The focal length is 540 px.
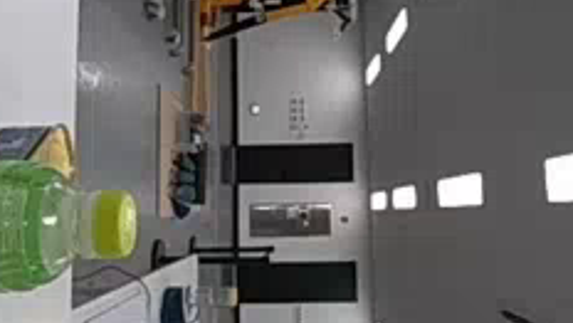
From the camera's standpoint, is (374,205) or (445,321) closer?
(445,321)

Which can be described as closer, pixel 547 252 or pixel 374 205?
pixel 547 252

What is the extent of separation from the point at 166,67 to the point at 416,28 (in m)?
3.550

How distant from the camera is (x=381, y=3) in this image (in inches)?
343.93

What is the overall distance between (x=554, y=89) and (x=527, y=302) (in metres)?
1.488

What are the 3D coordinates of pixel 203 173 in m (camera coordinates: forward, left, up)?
(5.430, 0.844, -0.123)

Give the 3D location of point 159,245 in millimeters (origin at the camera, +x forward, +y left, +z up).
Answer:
(4585, 1096, -721)

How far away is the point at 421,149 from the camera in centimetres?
665.7

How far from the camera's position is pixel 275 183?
979.7 cm

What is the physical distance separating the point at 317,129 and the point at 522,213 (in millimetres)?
6138

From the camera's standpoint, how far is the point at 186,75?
5571mm

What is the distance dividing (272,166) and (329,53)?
2333 mm

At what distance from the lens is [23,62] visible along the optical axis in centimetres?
48.1

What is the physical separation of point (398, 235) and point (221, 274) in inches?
129.20

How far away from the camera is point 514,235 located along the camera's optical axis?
3.987m

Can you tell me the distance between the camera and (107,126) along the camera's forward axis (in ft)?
10.662

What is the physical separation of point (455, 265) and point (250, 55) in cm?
581.4

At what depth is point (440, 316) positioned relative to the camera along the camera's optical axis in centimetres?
586.3

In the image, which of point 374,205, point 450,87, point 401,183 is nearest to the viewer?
point 450,87

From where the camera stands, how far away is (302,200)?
386.33 inches

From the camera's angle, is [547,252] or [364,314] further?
[364,314]

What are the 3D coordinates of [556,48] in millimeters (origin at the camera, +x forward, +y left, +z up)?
(3329, -1672, 707)

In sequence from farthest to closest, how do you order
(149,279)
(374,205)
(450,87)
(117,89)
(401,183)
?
(374,205), (401,183), (450,87), (117,89), (149,279)
